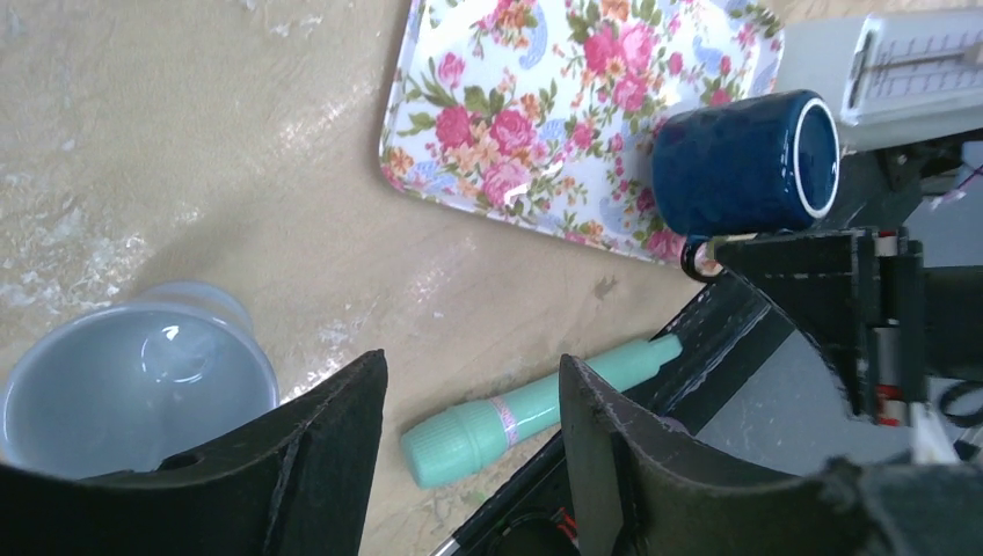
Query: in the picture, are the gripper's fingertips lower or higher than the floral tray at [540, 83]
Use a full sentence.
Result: In the picture, the gripper's fingertips appear lower than the floral tray at [540, 83].
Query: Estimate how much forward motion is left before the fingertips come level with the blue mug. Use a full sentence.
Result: Along the gripper's pointing direction, the blue mug lies ahead of the fingertips by 17.2 cm.
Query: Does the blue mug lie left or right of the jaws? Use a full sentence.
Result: To grasp the blue mug, the jaws have to slide right.
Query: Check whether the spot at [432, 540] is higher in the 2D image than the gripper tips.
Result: No.
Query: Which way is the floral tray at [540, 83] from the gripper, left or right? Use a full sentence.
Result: The lateral correction needed for the floral tray is to the right.
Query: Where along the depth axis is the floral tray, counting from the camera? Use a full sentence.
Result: The estimated depth of the floral tray from the camera is 32.6 cm.
